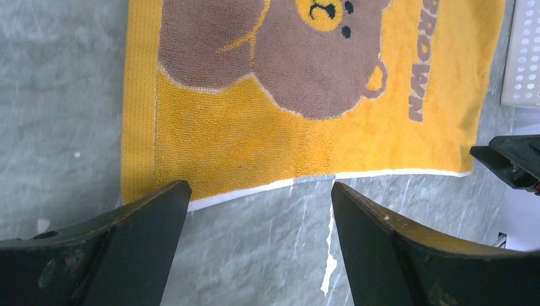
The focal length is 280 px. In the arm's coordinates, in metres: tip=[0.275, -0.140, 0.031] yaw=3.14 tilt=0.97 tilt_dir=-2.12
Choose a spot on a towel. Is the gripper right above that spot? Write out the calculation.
Towel: at (287, 92)
Spot straight below the gripper: (232, 178)
Gap right in the picture ≈ 0.043 m
Gap up in the picture ≈ 0.055 m
Picture right, in the arm's axes = (cos(yaw), sin(yaw)) = (cos(3.14), sin(3.14)) = (-1.000, 0.002)
Picture up, in the arm's axes = (-sin(yaw), cos(yaw)) = (-0.002, -1.000)
Move = gap right * picture right + gap up * picture up = 0.043 * (-1.000, 0.002) + 0.055 * (-0.002, -1.000) = (-0.043, -0.055) m
New position = tip + move = (0.275, -0.140) + (-0.043, -0.055) = (0.232, -0.195) m
Distance to move = sqrt((-0.043)^2 + (-0.055)^2) = 0.070 m
Lined up (within 0.02 m)? 0.070 >= 0.02, so no
